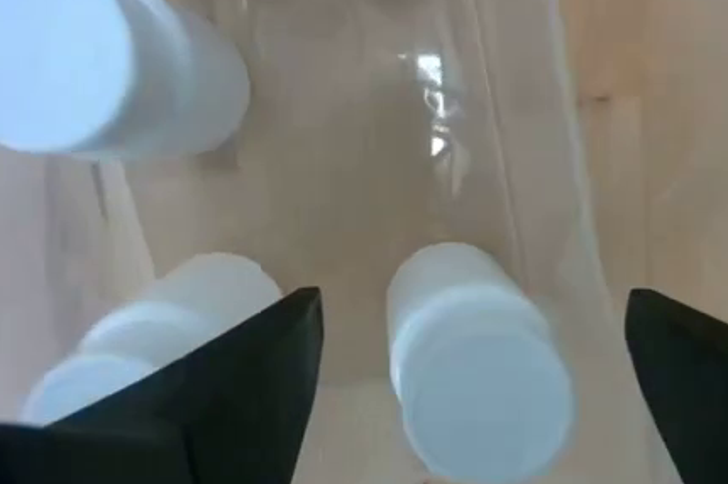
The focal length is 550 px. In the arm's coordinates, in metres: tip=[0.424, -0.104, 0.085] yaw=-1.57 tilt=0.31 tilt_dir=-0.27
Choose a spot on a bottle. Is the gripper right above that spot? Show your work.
Bottle: pixel (478, 369)
Spot straight below the gripper: (470, 301)
Gap right in the image ≈ 0.001 m
Gap up in the image ≈ -0.013 m
Image right, in the arm's axes = (cos(yaw), sin(yaw)) = (cos(-1.57), sin(-1.57)) = (0.001, -1.000)
Image up, in the arm's axes = (-sin(yaw), cos(yaw)) = (1.000, 0.001)
Move = gap right × image right + gap up × image up = 0.001 × (0.001, -1.000) + (-0.013) × (1.000, 0.001) = (-0.013, -0.001) m
Target = tip + move = (0.424, -0.104) + (-0.013, -0.001) = (0.411, -0.105) m
Length of the move = √((-0.013)² + (-0.001)²) = 0.013 m
Lined up (within 0.02 m)? 0.013 < 0.02, so yes
